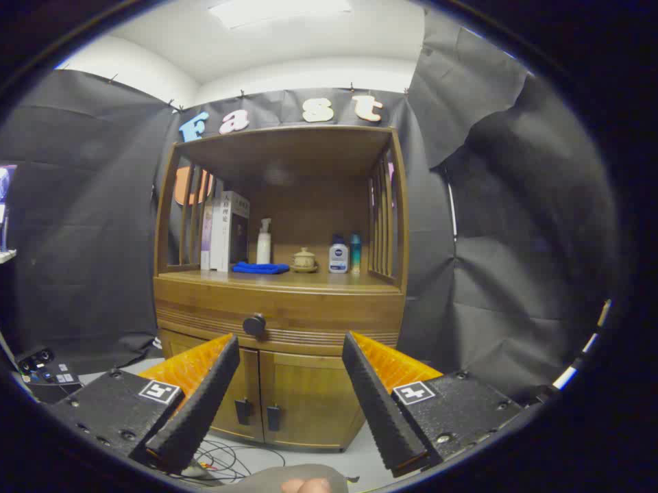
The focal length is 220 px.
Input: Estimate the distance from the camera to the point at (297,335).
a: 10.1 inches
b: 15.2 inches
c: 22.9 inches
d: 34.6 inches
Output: b
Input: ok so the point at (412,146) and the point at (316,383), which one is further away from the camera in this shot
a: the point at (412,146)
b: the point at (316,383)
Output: a
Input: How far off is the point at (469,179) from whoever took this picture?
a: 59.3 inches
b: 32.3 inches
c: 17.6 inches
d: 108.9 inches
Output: b
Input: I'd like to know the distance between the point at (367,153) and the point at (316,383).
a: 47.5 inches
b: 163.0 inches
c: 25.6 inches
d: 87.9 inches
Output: c
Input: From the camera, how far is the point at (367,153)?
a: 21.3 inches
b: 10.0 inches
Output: a
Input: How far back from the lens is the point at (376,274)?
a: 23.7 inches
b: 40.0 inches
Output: a
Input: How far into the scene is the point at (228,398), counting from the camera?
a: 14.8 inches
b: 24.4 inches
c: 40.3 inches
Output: a
